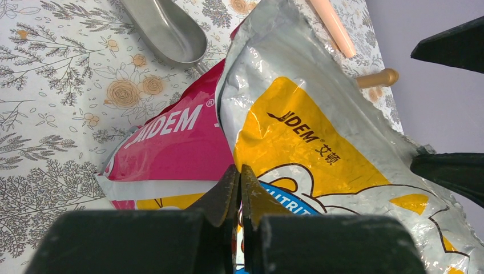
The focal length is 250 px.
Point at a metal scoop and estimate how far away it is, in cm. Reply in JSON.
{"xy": [172, 34], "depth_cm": 37.5}
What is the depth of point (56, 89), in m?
0.283
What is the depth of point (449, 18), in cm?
62.3
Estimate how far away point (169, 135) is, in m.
0.183
